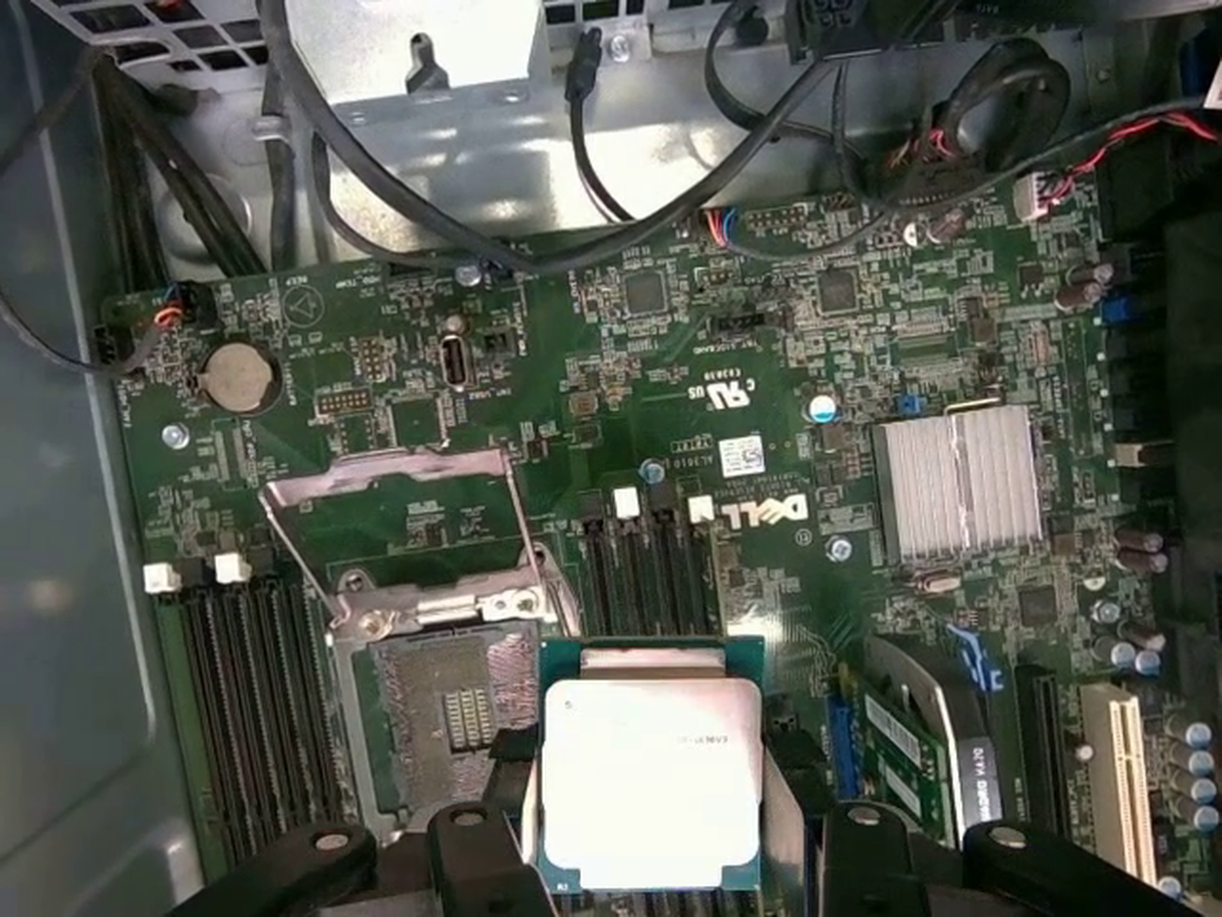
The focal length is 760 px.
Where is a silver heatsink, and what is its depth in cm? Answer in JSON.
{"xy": [957, 476], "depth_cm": 22.6}
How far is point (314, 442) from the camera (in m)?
0.230
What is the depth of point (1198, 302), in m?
0.197
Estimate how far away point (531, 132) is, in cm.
24.0
